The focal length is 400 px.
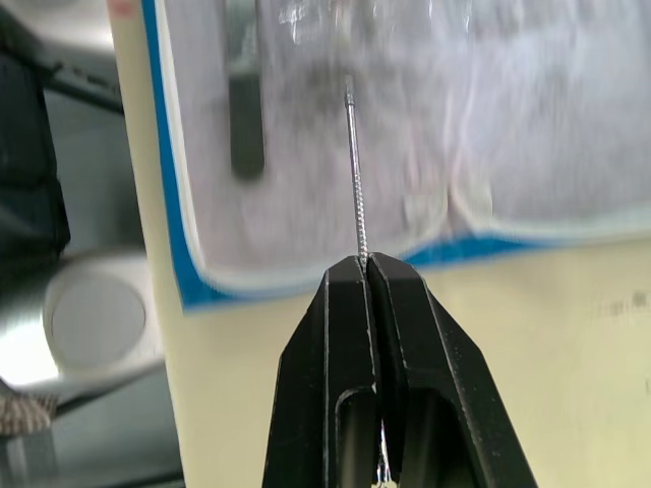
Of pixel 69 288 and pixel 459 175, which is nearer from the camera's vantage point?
pixel 459 175

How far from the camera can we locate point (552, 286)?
0.135m

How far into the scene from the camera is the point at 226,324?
137 millimetres

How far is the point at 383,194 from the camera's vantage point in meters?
0.132

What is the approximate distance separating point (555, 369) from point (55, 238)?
296 mm

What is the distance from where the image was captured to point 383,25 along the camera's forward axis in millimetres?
135

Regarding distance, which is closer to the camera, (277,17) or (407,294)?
(407,294)

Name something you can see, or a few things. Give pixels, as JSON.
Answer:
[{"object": "thin silver rod-like instrument", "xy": [354, 172]}]

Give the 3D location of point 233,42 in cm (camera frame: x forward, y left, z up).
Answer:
(13.5, 3.2, 6.6)

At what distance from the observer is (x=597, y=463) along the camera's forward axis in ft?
0.438

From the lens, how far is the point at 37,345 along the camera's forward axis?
0.241 meters

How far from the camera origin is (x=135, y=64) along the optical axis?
14.2cm

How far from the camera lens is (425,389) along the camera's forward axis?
0.057 meters

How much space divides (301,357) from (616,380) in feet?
0.418

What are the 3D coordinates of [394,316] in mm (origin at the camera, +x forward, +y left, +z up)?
(68, -11, -13)

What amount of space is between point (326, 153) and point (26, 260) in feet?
0.756

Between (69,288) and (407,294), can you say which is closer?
(407,294)

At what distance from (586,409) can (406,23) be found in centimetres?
14.4
